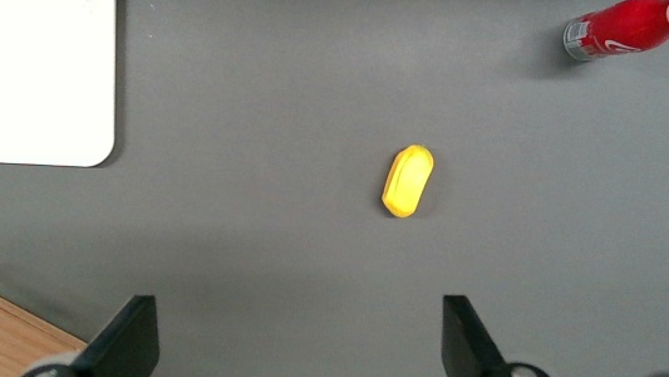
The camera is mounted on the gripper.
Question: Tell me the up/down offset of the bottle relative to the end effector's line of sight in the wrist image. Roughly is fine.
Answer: 12 centimetres up

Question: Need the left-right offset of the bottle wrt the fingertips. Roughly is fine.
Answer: 29 centimetres right

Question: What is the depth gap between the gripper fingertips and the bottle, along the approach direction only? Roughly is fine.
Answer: approximately 29 centimetres

